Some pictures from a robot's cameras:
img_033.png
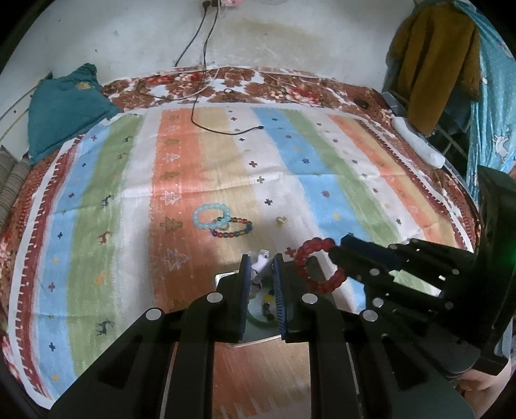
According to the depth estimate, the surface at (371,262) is 12.7 cm from the camera.
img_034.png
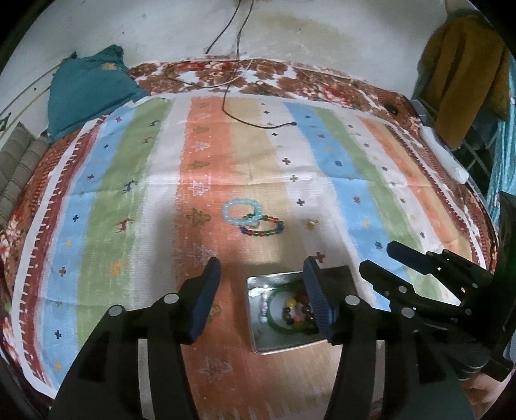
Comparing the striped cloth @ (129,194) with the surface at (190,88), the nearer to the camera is the striped cloth @ (129,194).
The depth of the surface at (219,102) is 54.3 cm.
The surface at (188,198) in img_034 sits 33.2 cm from the camera.
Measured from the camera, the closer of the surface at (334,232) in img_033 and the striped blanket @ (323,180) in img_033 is the surface at (334,232) in img_033.
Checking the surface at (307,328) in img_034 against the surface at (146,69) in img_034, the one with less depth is the surface at (307,328) in img_034.
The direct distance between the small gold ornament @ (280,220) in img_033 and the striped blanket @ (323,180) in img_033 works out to 16.7 cm.
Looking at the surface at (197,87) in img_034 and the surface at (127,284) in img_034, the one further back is the surface at (197,87) in img_034.
